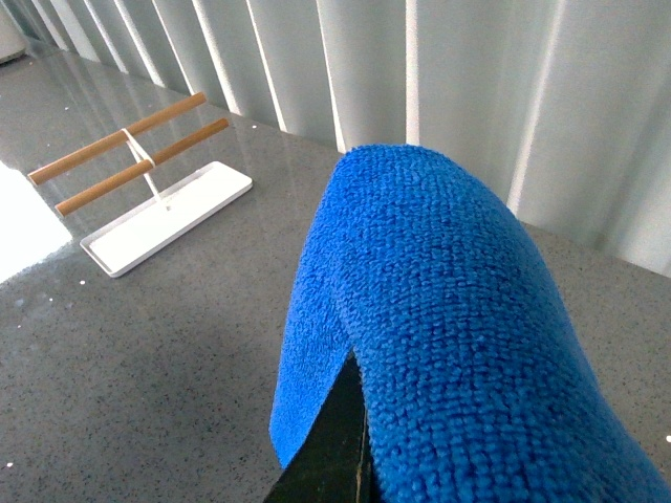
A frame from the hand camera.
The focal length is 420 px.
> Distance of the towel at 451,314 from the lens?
69mm
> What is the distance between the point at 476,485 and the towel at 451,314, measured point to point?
25mm
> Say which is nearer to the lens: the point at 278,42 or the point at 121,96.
the point at 278,42
